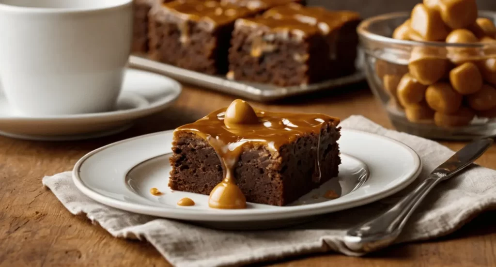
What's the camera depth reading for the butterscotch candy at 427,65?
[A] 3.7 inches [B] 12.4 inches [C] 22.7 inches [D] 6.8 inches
C
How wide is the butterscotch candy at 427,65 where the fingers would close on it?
0.8 inches
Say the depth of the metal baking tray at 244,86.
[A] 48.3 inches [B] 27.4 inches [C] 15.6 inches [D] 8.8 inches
B
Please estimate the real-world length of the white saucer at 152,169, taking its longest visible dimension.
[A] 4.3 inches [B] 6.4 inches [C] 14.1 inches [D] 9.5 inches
B
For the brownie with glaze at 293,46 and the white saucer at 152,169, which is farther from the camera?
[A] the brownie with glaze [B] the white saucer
A
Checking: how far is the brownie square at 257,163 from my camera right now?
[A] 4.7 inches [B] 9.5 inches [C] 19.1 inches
C
